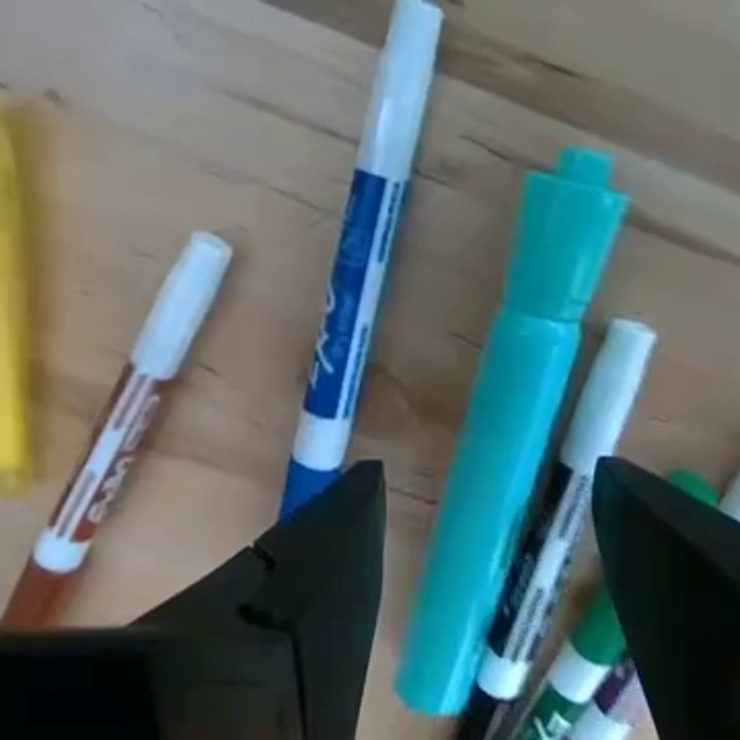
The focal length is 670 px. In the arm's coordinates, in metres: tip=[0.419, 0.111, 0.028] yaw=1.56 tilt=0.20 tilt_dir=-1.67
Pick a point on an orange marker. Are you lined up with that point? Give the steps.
Orange marker: pixel (186, 297)
Spot straight below the gripper: (507, 439)
Error right in the image: about -0.065 m
Error up in the image: about 0.023 m
Image right, in the arm's axes = (cos(yaw), sin(yaw)) = (cos(1.56), sin(1.56)) = (0.011, 1.000)
Image up, in the arm's axes = (-sin(yaw), cos(yaw)) = (-1.000, 0.011)
Move = error right * image right + error up * image up = -0.065 * (0.011, 1.000) + 0.023 * (-1.000, 0.011) = (-0.024, -0.065) m
Goal = tip + move = (0.419, 0.111) + (-0.024, -0.065) = (0.395, 0.046) m
Distance to move = sqrt((-0.024)^2 + (-0.065)^2) = 0.069 m
Lined up (within 0.02 m)? 0.069 >= 0.02, so no
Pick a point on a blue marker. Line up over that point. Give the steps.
Blue marker: pixel (391, 130)
Spot straight below the gripper: (507, 439)
Error right in the image: about -0.024 m
Error up in the image: about 0.055 m
Image right, in the arm's axes = (cos(yaw), sin(yaw)) = (cos(1.56), sin(1.56)) = (0.011, 1.000)
Image up, in the arm's axes = (-sin(yaw), cos(yaw)) = (-1.000, 0.011)
Move = error right * image right + error up * image up = -0.024 * (0.011, 1.000) + 0.055 * (-1.000, 0.011) = (-0.055, -0.023) m
Goal = tip + move = (0.419, 0.111) + (-0.055, -0.023) = (0.364, 0.088) m
Distance to move = sqrt((-0.055)^2 + (-0.023)^2) = 0.060 m
Lined up before the move (within 0.02 m)? 0.060 >= 0.02, so no
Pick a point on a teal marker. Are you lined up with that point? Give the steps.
Teal marker: pixel (570, 223)
Spot straight below the gripper: (507, 439)
Error right in the image: about 0.009 m
Error up in the image: about 0.040 m
Image right, in the arm's axes = (cos(yaw), sin(yaw)) = (cos(1.56), sin(1.56)) = (0.011, 1.000)
Image up, in the arm's axes = (-sin(yaw), cos(yaw)) = (-1.000, 0.011)
Move = error right * image right + error up * image up = 0.009 * (0.011, 1.000) + 0.040 * (-1.000, 0.011) = (-0.040, 0.009) m
Goal = tip + move = (0.419, 0.111) + (-0.040, 0.009) = (0.379, 0.120) m
Distance to move = sqrt((-0.040)^2 + 0.009^2) = 0.041 m
Lined up (within 0.02 m)? 0.041 >= 0.02, so no
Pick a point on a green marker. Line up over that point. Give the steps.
Green marker: pixel (593, 650)
Spot straight below the gripper: (507, 439)
Error right in the image: about 0.021 m
Error up in the image: about -0.056 m
Image right, in the arm's axes = (cos(yaw), sin(yaw)) = (cos(1.56), sin(1.56)) = (0.011, 1.000)
Image up, in the arm's axes = (-sin(yaw), cos(yaw)) = (-1.000, 0.011)
Move = error right * image right + error up * image up = 0.021 * (0.011, 1.000) + (-0.056) * (-1.000, 0.011) = (0.056, 0.020) m
Goal = tip + move = (0.419, 0.111) + (0.056, 0.020) = (0.475, 0.131) m
Distance to move = sqrt(0.056^2 + 0.020^2) = 0.059 m
Lined up before the move (within 0.02 m)? 0.059 >= 0.02, so no
